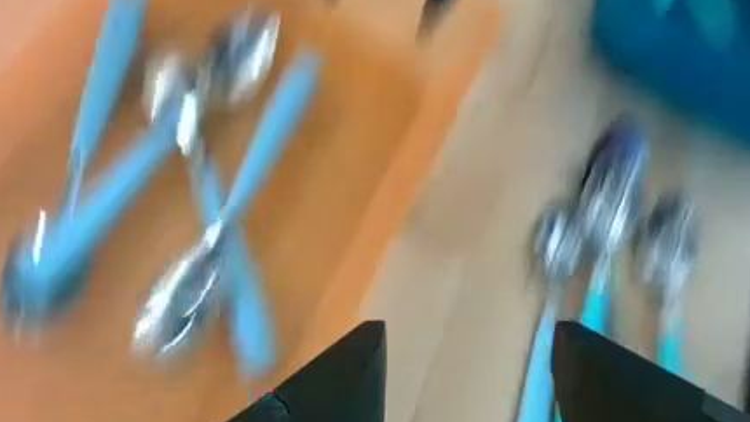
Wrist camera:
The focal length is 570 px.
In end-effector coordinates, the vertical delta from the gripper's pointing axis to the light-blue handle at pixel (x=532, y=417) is 113 millimetres down.
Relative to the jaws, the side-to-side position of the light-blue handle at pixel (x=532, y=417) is 43 millimetres to the right.
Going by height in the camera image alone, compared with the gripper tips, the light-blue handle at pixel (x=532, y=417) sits lower.
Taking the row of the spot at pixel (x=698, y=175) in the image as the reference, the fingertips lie below it.
